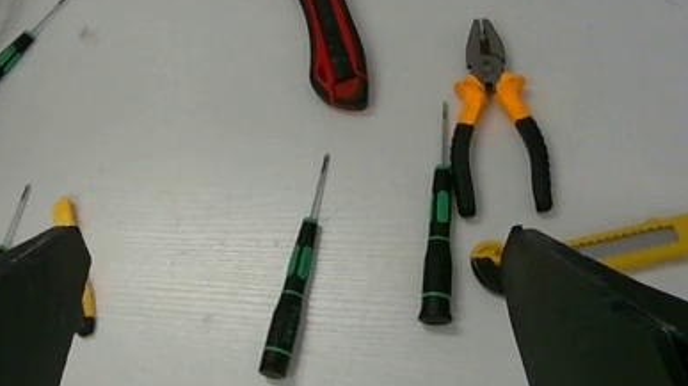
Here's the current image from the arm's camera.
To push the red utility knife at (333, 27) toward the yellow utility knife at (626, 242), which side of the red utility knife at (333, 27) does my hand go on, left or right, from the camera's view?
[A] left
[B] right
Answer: [A] left
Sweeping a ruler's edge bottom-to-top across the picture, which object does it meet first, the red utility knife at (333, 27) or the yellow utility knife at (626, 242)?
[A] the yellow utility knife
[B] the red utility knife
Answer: [A] the yellow utility knife
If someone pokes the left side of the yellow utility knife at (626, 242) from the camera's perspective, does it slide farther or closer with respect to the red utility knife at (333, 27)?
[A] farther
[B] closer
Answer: [A] farther
